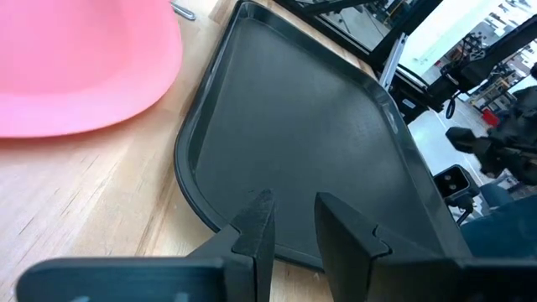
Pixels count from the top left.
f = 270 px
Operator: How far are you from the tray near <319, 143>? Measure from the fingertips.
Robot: 183 millimeters.
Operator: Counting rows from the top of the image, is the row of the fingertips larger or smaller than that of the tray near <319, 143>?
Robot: Larger.
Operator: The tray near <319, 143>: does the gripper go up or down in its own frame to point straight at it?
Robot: Down.
